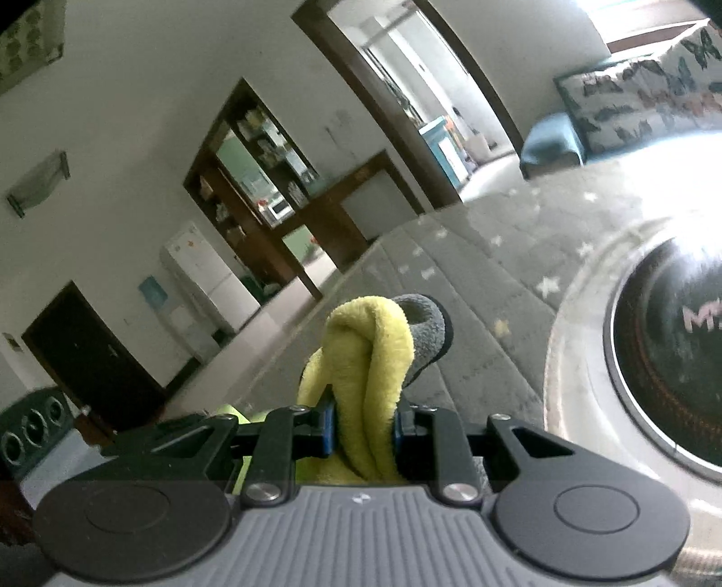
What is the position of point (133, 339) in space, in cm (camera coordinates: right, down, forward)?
(-285.9, 33.3, 354.6)

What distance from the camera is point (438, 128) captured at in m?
2.855

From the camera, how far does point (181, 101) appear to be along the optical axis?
8.883 feet

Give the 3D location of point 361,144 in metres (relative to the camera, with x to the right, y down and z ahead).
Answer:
(0.009, -1.226, 2.244)

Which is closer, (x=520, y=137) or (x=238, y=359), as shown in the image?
(x=520, y=137)

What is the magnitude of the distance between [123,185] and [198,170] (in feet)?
3.547

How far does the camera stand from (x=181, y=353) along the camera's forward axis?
12.856ft

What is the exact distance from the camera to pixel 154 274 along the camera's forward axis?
12.092ft

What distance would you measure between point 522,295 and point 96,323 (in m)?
4.679

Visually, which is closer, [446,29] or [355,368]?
[355,368]

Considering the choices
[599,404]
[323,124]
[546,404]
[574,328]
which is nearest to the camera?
[599,404]

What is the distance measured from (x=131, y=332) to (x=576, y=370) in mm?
4512

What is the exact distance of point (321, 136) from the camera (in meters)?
2.372

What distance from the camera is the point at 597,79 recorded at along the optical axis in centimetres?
94.5

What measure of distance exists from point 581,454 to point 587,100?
1.695 metres

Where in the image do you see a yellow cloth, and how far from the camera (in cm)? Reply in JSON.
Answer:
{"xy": [368, 375], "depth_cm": 10.9}

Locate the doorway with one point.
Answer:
[406,113]

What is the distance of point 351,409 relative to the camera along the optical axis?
105 mm

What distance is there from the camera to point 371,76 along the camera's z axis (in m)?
1.939
